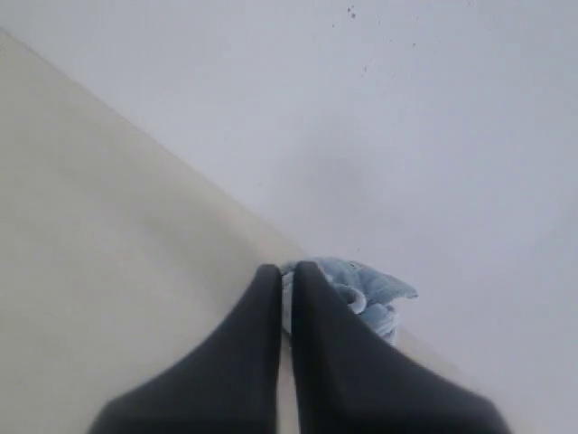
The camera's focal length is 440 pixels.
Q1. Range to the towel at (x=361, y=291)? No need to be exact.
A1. 22 inches, roughly.

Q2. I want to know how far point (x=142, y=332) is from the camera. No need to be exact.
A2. Depth: 15 inches.

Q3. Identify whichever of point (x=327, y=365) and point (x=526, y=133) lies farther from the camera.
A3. It would be point (x=526, y=133).

